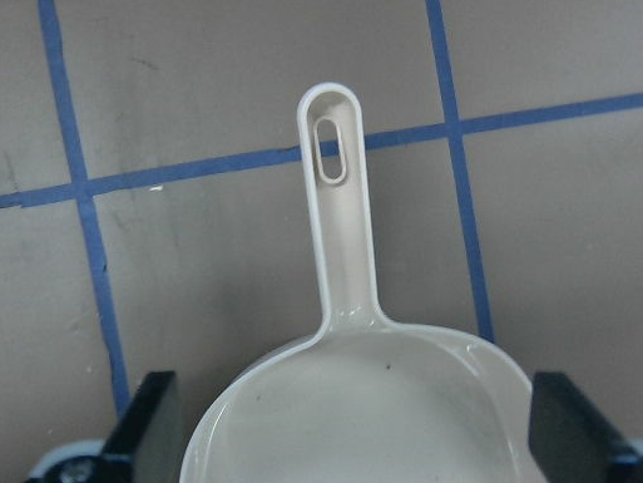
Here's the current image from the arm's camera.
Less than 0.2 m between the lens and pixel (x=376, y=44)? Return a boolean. false
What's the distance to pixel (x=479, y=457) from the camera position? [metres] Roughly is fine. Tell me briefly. Approximately 0.36 m.
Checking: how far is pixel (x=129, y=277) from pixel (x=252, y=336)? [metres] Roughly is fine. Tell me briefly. Best guess: 0.08 m.
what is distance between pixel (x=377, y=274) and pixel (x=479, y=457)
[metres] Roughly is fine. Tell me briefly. My estimate is 0.13 m.
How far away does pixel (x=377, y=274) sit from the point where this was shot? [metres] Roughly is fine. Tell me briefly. It's about 0.37 m away.
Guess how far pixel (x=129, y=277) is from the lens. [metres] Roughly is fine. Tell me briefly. It's 0.35 m away.
